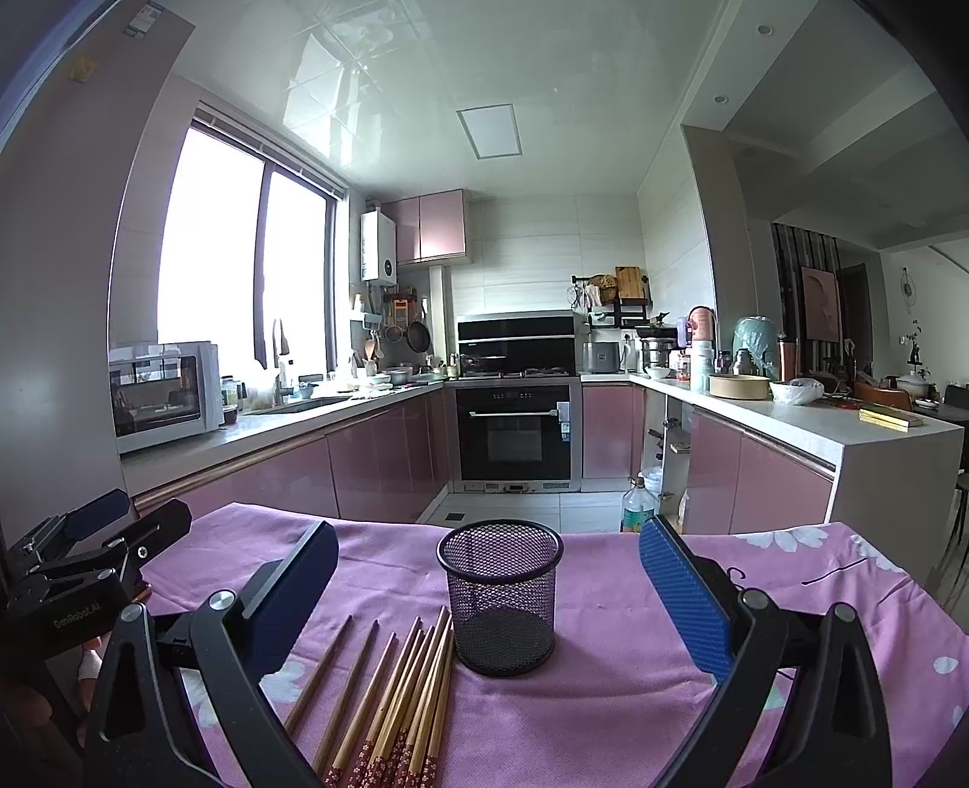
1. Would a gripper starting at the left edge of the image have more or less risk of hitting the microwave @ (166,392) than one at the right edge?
more
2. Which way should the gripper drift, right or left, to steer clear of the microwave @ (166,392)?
right
